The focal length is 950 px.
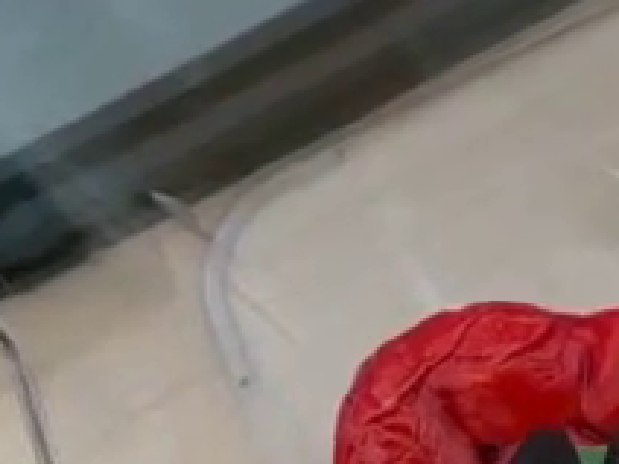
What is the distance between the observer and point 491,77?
0.213 meters

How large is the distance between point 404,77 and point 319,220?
0.122 feet

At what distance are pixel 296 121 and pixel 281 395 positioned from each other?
0.196 feet

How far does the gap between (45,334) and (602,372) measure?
5.53 inches

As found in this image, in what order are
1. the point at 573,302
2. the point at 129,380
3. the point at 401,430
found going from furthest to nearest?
the point at 129,380
the point at 573,302
the point at 401,430

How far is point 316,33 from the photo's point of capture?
21.2 cm

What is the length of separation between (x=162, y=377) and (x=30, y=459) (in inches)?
1.26

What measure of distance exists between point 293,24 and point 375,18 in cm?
1.8

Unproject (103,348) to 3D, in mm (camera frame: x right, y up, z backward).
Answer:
(-43, -26, -214)

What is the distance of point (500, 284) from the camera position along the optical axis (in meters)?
0.195

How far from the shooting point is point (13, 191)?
216 millimetres

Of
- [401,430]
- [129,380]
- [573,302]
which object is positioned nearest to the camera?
[401,430]

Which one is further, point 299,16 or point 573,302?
point 299,16

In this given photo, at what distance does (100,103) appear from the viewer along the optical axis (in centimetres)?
21.9

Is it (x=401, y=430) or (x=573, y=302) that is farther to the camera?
(x=573, y=302)

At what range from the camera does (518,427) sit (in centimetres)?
11.5

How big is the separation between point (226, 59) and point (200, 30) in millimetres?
11

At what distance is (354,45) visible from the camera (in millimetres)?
210

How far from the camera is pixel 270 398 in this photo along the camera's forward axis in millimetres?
200

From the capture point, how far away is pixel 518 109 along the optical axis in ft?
0.684

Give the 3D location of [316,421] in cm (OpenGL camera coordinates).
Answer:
(0.2, -3.9, -19.6)

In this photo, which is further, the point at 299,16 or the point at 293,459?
the point at 299,16

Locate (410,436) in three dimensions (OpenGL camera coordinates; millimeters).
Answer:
(13, -26, -118)
